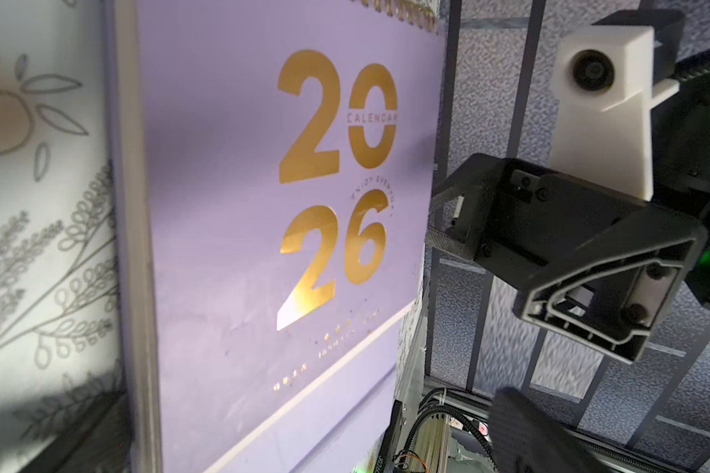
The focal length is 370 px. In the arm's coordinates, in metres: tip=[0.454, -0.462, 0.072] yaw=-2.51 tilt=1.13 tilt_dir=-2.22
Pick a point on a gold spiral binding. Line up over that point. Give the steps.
Gold spiral binding: at (402, 9)
Spot straight below the gripper: (216, 370)
Offset right in the image ≈ 0.096 m
Offset up in the image ≈ 0.109 m
Image right, in the arm's axes = (cos(yaw), sin(yaw)) = (cos(-2.51), sin(-2.51)) = (-0.807, -0.590)
Image up, in the arm's axes = (-sin(yaw), cos(yaw)) = (0.590, -0.807)
Move = offset right × image right + offset up × image up = 0.096 × (-0.807, -0.590) + 0.109 × (0.590, -0.807) = (-0.013, -0.145) m
New position = tip + move = (0.454, -0.462) + (-0.013, -0.145) = (0.441, -0.607) m
Length of the move = √((-0.013)² + (-0.145)²) = 0.146 m
Lined up before moving (within 0.02 m)? 0.146 ≥ 0.02, so no
